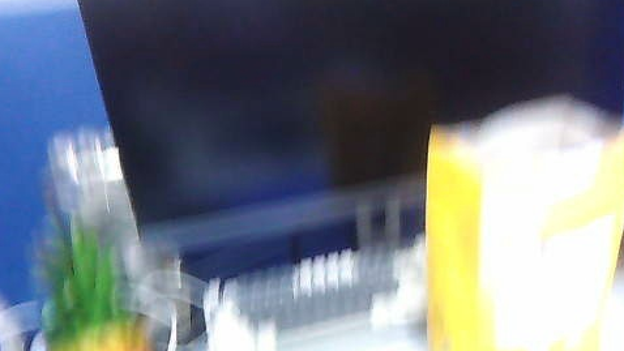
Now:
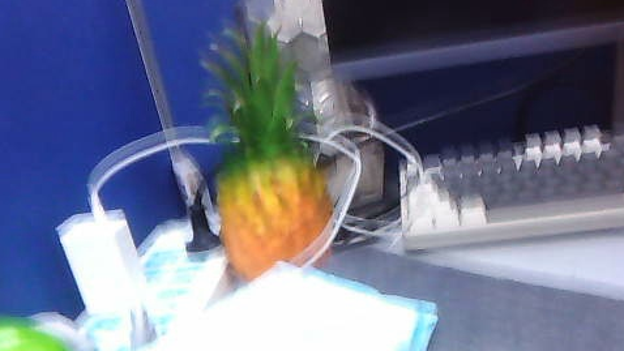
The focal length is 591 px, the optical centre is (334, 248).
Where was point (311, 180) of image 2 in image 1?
[134, 339]
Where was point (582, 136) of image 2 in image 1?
[339, 267]
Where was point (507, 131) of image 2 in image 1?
[286, 256]
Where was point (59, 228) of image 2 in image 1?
out of view
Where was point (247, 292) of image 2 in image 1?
out of view
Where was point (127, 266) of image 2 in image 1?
out of view
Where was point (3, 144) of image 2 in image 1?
out of view
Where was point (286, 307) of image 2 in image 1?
out of view
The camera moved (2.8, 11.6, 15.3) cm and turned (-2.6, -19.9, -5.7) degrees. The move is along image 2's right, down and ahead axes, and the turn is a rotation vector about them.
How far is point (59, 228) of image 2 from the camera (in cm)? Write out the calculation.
In image 1: out of view, so can't triangulate
Depth ≈ 48.9 cm
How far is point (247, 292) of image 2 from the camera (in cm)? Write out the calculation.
In image 1: out of view, so can't triangulate
Depth ≈ 40.1 cm
